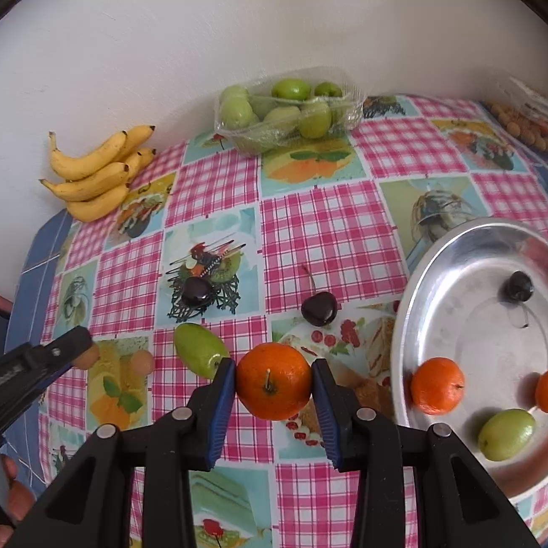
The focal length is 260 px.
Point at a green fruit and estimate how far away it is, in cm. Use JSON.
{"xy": [198, 354], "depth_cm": 19.0}
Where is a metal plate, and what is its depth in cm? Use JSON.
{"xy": [476, 261], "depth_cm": 17.2}
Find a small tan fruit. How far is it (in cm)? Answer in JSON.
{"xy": [141, 361], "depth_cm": 22.0}
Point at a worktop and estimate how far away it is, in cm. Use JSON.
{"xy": [332, 235], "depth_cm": 22.8}
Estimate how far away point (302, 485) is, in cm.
16.1
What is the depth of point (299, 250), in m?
0.23
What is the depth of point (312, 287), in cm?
21.7
